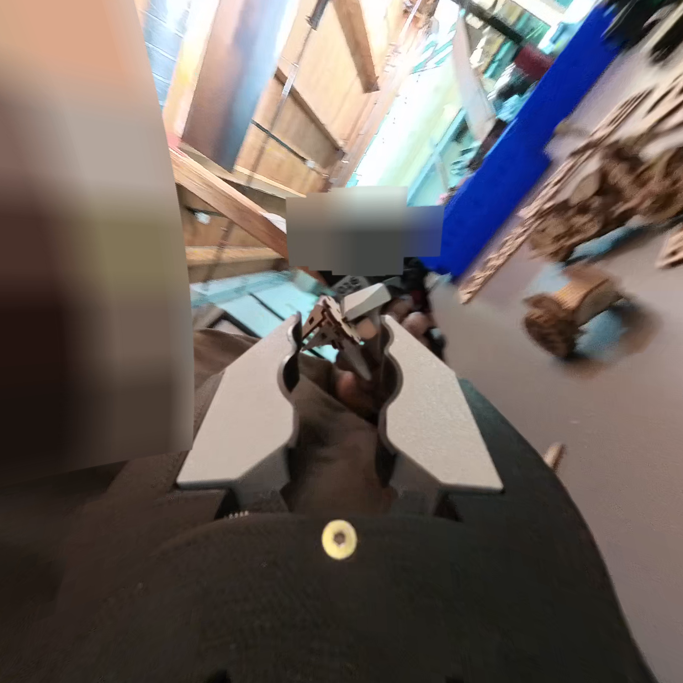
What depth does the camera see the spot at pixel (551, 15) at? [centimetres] 380.3 centimeters
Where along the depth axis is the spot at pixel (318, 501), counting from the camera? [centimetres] 23.6 centimeters
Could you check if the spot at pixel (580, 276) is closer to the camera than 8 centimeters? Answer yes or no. no
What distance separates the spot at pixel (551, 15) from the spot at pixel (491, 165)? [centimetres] 572.3 centimeters
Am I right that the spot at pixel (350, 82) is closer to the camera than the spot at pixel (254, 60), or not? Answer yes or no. no
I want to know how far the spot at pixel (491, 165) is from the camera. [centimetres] 55.1 centimeters
